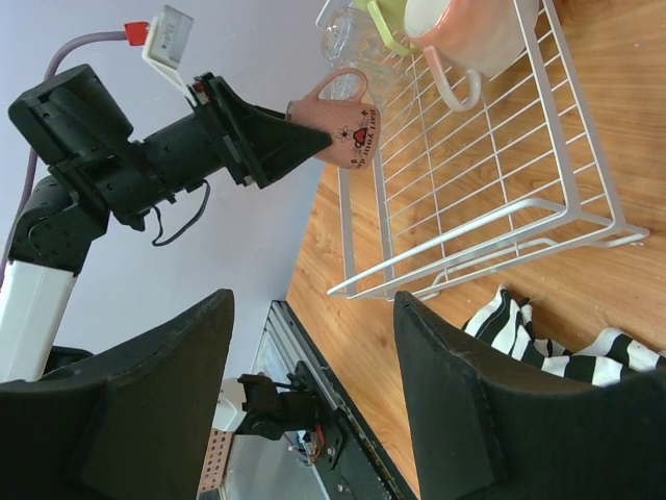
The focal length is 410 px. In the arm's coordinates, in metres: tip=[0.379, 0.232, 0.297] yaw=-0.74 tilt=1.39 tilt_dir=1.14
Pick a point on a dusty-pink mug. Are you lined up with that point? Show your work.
Dusty-pink mug: at (352, 122)
Where the gripper would land if lowered vertically: (662, 345)
Gap right in the image ≈ -0.144 m
Gap up in the image ≈ 0.218 m
Image right, in the arm's axes = (cos(yaw), sin(yaw)) = (cos(-0.74), sin(-0.74)) = (0.738, -0.674)
Image up, in the arm's axes = (-sin(yaw), cos(yaw)) = (0.674, 0.738)
Move = gap right · image right + gap up · image up = -0.144 · (0.738, -0.674) + 0.218 · (0.674, 0.738) = (0.041, 0.258) m
New position = tip + move = (0.379, 0.232) + (0.041, 0.258) = (0.420, 0.490) m
Length of the move = √(0.041² + 0.258²) = 0.261 m
Lined up (within 0.02 m)? 0.261 ≥ 0.02, so no
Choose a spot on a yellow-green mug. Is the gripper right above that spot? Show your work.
Yellow-green mug: at (385, 21)
Where the gripper would land if lowered vertically: (662, 345)
Gap right in the image ≈ -0.139 m
Gap up in the image ≈ 0.377 m
Image right, in the arm's axes = (cos(yaw), sin(yaw)) = (cos(-0.74), sin(-0.74)) = (0.738, -0.674)
Image up, in the arm's axes = (-sin(yaw), cos(yaw)) = (0.674, 0.738)
Move = gap right · image right + gap up · image up = -0.139 · (0.738, -0.674) + 0.377 · (0.674, 0.738) = (0.152, 0.372) m
New position = tip + move = (0.379, 0.232) + (0.152, 0.372) = (0.531, 0.604) m
Length of the move = √(0.152² + 0.372²) = 0.402 m
Lined up (within 0.02 m)? 0.402 ≥ 0.02, so no
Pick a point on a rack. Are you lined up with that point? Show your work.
Rack: at (503, 184)
Where the gripper would land if lowered vertically: (662, 345)
Gap right in the image ≈ -0.082 m
Gap up in the image ≈ 0.158 m
Image right, in the arm's axes = (cos(yaw), sin(yaw)) = (cos(-0.74), sin(-0.74)) = (0.738, -0.674)
Image up, in the arm's axes = (-sin(yaw), cos(yaw)) = (0.674, 0.738)
Move = gap right · image right + gap up · image up = -0.082 · (0.738, -0.674) + 0.158 · (0.674, 0.738) = (0.046, 0.172) m
New position = tip + move = (0.379, 0.232) + (0.046, 0.172) = (0.425, 0.404) m
Length of the move = √(0.046² + 0.172²) = 0.178 m
Lined up (within 0.02 m)? 0.178 ≥ 0.02, so no
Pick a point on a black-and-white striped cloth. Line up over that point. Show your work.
Black-and-white striped cloth: at (503, 323)
Where the gripper would land if lowered vertically: (662, 345)
Gap right in the image ≈ -0.118 m
Gap up in the image ≈ 0.032 m
Image right, in the arm's axes = (cos(yaw), sin(yaw)) = (cos(-0.74), sin(-0.74)) = (0.738, -0.674)
Image up, in the arm's axes = (-sin(yaw), cos(yaw)) = (0.674, 0.738)
Move = gap right · image right + gap up · image up = -0.118 · (0.738, -0.674) + 0.032 · (0.674, 0.738) = (-0.066, 0.103) m
New position = tip + move = (0.379, 0.232) + (-0.066, 0.103) = (0.313, 0.335) m
Length of the move = √((-0.066)² + 0.103²) = 0.122 m
Lined up before moving (within 0.02 m)? 0.122 ≥ 0.02, so no
